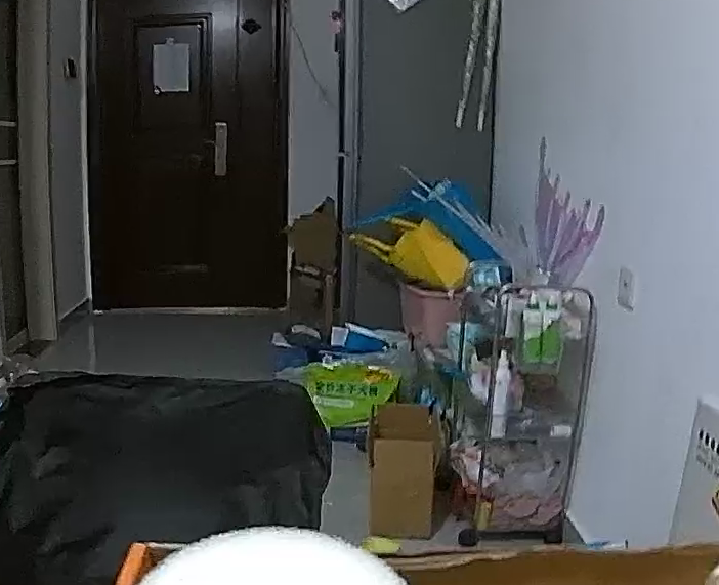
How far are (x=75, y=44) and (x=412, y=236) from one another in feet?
8.80

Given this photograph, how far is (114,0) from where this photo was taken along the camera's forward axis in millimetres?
4173

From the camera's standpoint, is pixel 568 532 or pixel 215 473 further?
pixel 568 532

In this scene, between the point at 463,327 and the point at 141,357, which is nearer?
the point at 463,327

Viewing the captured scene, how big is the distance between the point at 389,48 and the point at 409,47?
7.0 cm

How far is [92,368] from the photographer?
132.30 inches

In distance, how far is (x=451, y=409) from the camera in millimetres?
2140

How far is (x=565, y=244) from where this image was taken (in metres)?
2.01

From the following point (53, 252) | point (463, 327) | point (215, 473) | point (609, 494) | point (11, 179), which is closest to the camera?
point (215, 473)

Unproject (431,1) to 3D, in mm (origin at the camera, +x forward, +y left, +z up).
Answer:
(2668, -278, 1075)

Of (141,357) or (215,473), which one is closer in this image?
(215,473)

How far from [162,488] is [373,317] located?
187.6 centimetres

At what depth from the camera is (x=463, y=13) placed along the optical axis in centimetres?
268.7

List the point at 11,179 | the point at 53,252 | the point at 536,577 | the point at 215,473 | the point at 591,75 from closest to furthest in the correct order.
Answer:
the point at 536,577
the point at 215,473
the point at 591,75
the point at 11,179
the point at 53,252

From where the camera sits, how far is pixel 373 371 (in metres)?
2.51

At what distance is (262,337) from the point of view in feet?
13.08

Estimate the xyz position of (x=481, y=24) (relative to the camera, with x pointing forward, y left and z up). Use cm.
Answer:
(269.0, -45.9, 100.1)

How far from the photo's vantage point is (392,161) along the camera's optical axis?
276.2 centimetres

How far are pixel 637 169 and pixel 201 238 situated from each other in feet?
10.79

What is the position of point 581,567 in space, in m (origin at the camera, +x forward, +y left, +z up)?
(0.288, -0.092, -0.107)

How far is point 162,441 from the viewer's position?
3.295 feet

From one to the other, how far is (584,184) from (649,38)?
1.644ft

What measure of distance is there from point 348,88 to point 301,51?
5.930 ft
